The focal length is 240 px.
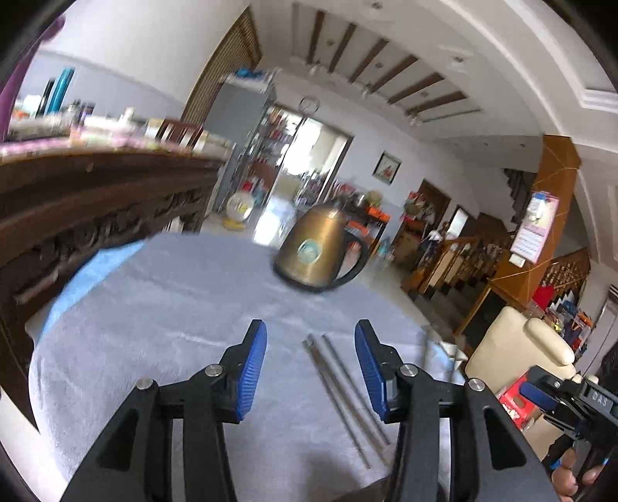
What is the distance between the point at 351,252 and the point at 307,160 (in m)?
4.398

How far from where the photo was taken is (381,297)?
0.787 meters

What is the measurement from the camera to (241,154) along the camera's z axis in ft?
8.588

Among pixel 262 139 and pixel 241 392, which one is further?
pixel 262 139

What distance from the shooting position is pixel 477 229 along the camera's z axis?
190.54 inches

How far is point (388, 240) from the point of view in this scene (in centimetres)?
495.2

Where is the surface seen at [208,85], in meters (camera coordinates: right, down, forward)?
(-1.115, -2.005, 1.902)

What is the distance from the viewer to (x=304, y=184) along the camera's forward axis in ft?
15.430

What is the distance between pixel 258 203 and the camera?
4082 millimetres

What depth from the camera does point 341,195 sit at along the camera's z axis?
13.719ft

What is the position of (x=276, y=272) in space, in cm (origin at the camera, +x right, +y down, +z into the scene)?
(-8.1, 1.9, 59.8)

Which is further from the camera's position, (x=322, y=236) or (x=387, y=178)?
(x=387, y=178)

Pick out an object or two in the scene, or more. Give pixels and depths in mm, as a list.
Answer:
- grey cloth [174,309]: 318 mm

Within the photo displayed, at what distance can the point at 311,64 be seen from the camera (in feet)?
9.296

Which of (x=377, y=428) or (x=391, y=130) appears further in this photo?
(x=391, y=130)

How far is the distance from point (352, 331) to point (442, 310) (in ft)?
8.735

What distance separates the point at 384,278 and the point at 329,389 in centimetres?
324.9

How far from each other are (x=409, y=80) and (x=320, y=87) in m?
2.044
